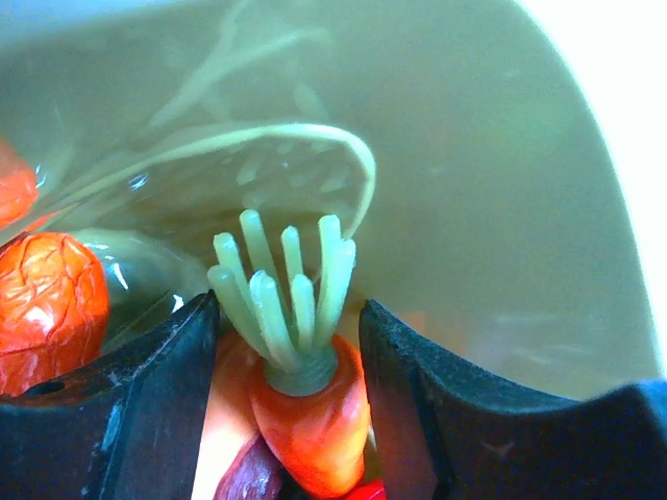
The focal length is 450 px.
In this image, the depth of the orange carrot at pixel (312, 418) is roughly 13.6 centimetres.
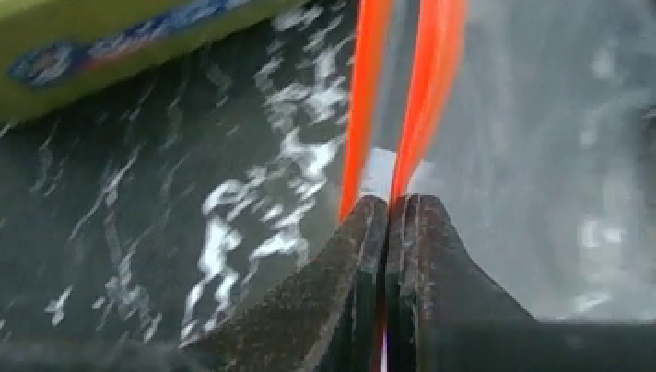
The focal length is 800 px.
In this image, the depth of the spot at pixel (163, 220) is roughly 44.0 centimetres.
